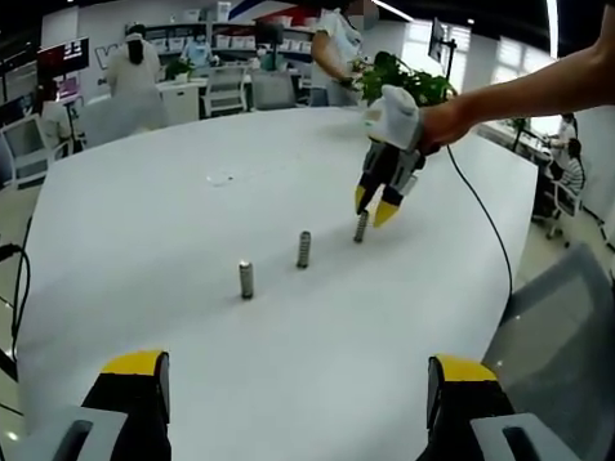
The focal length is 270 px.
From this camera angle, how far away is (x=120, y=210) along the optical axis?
1.488ft

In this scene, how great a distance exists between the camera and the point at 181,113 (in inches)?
99.21

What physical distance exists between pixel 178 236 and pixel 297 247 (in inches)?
7.69

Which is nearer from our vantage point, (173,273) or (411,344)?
(411,344)

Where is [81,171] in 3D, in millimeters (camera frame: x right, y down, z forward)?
(-667, -177, 592)

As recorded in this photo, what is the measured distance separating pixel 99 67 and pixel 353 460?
20.382ft

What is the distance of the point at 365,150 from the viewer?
855mm

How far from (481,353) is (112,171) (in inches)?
34.64

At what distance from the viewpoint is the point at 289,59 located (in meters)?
5.054

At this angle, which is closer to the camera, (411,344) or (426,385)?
(426,385)

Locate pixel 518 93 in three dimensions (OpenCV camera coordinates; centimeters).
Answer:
(28.6, -18.7, 25.1)

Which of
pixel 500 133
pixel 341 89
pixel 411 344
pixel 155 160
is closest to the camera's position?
pixel 411 344

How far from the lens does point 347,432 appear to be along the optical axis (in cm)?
20.4

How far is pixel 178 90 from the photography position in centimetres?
238.1

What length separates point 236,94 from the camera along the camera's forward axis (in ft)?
9.224

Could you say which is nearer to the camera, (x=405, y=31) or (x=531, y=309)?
(x=531, y=309)

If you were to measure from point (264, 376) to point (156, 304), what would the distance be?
16.5cm

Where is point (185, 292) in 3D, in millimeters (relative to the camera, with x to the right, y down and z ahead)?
(-157, 80, 320)

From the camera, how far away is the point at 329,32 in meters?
1.265

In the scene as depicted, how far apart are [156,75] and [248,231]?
248.8 centimetres

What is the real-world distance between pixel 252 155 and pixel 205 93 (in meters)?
2.514

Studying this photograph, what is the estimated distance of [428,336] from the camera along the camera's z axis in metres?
0.300

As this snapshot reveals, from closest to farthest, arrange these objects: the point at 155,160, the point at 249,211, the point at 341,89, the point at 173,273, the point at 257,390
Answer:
the point at 257,390 → the point at 173,273 → the point at 249,211 → the point at 155,160 → the point at 341,89
